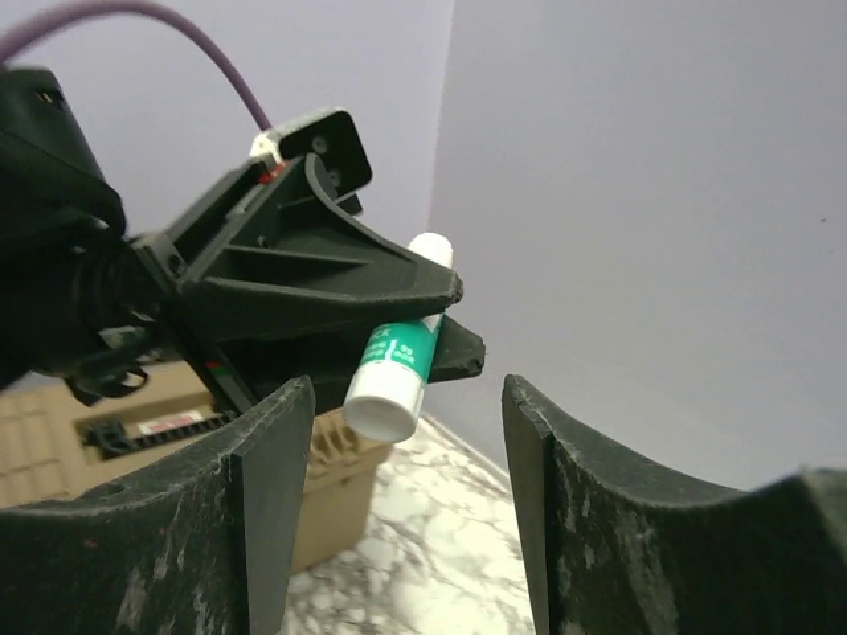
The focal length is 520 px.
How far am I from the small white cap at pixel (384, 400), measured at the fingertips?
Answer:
0.021 m
